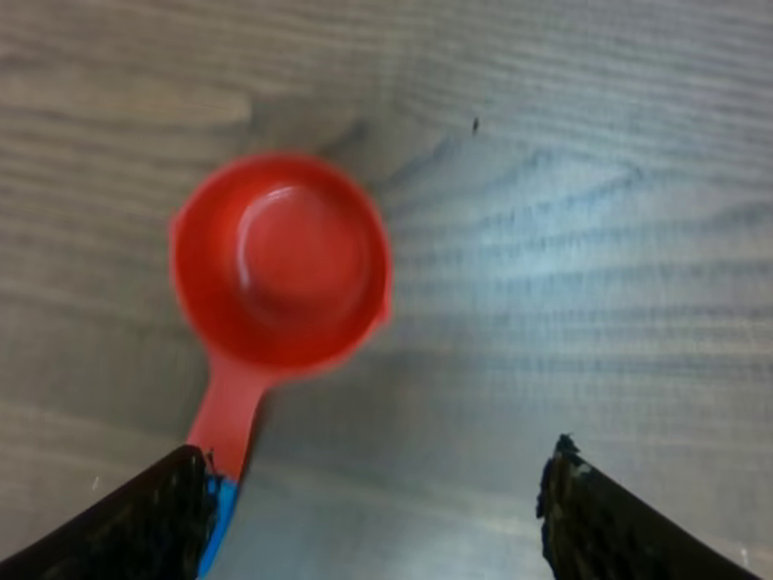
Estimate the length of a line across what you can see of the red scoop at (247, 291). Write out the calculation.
Physical size ~ 6.1 cm
Opposite edges: (174, 223), (330, 367)
Apparent size = sqrt((330 - 174)**2 + (367 - 223)**2) = 212 px
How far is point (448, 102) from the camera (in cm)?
17.3
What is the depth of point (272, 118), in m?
0.175
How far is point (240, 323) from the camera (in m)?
0.167
